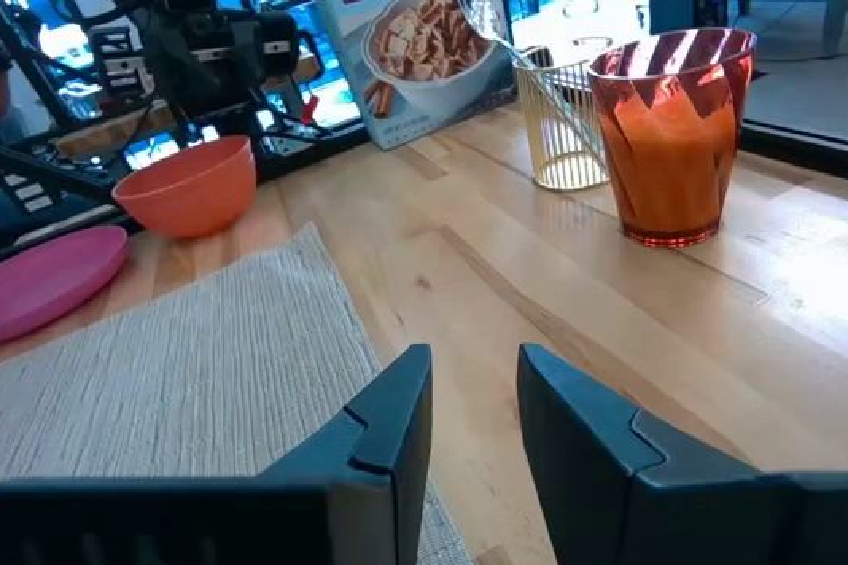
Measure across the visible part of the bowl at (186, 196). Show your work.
Physical size: about 13.0 cm
Edge pixels: (129, 214), (255, 172)
Size in the image = sqrt((255 - 129)^2 + (214 - 172)^2) = 133 px
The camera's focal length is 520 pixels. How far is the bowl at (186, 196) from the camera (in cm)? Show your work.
Distance = focal length * physical size / size in the image = 520 * 13.0 / 133 = 50.8 cm
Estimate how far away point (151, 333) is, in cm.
42.3
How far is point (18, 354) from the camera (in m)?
0.450
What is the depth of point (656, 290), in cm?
31.0
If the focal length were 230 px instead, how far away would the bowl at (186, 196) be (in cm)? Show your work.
Distance = focal length * physical size / size in the image = 230 * 13.0 / 133 = 22.5 cm
